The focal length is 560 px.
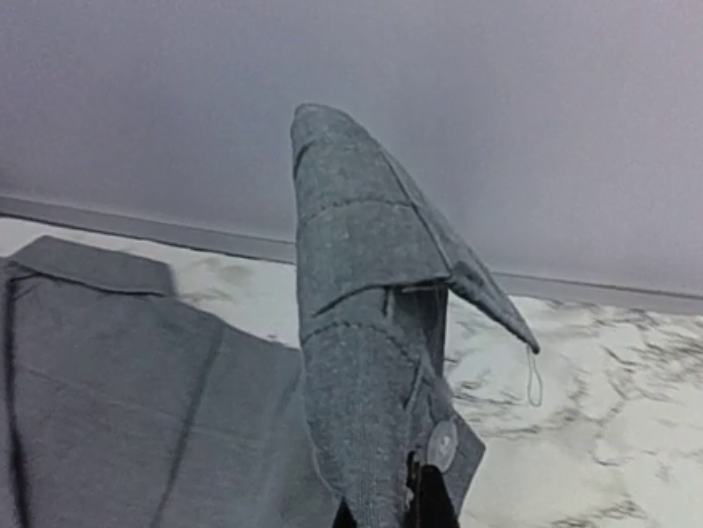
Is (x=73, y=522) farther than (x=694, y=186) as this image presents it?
No

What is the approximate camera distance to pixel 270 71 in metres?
0.360

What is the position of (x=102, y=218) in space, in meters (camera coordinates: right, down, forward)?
(-0.244, -0.041, 0.506)

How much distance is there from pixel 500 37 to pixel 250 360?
11.46 inches

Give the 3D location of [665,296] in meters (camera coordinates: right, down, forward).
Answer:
(0.287, 0.034, 0.454)

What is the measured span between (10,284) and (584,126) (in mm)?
476

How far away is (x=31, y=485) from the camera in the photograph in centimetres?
34.1

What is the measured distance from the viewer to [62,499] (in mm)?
340

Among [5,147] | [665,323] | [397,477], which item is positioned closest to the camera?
[397,477]

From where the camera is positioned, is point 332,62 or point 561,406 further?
point 561,406

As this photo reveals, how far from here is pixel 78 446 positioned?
1.187ft

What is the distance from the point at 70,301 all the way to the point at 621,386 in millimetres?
458

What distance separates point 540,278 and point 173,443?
1.082 feet

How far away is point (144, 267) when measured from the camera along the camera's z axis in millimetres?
456

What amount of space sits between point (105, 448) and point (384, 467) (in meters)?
0.354

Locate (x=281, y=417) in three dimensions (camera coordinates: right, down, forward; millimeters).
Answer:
(-51, 111, 393)

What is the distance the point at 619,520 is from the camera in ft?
1.111

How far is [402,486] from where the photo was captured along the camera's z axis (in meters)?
0.081

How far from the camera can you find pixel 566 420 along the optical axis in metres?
0.389

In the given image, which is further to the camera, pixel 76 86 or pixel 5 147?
pixel 5 147

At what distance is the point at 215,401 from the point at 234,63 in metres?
0.243

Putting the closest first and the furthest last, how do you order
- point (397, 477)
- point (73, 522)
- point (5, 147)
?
1. point (397, 477)
2. point (73, 522)
3. point (5, 147)

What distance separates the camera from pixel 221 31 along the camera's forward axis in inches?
13.40
